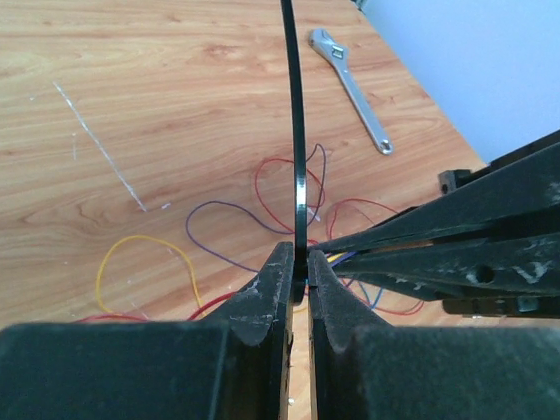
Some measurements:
The camera sees point (459, 12) at a depth of 66.8 cm.
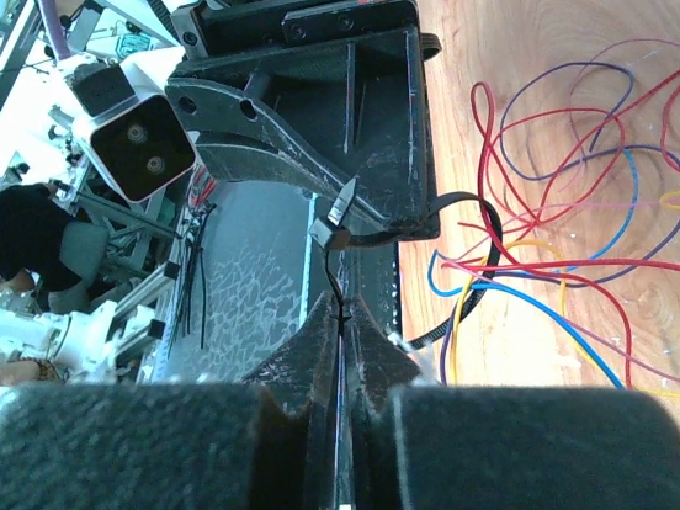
The camera sees point (397, 324) at a depth of 37.8 cm.
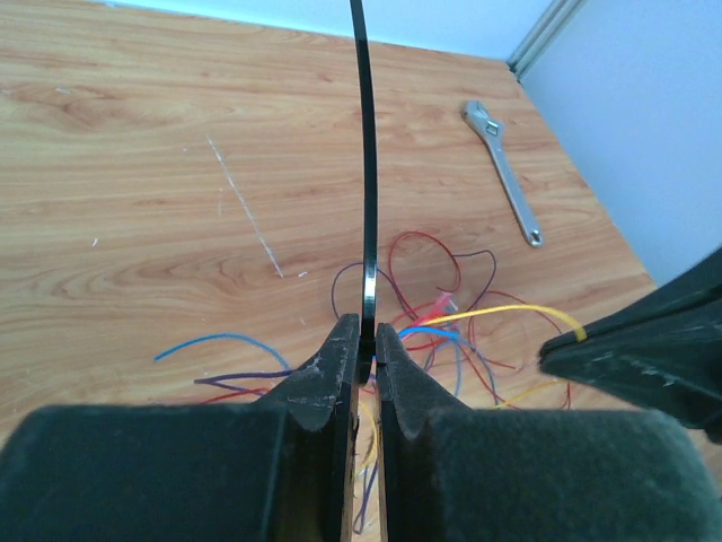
The camera sees point (309, 212) at a depth of 43.7 cm.
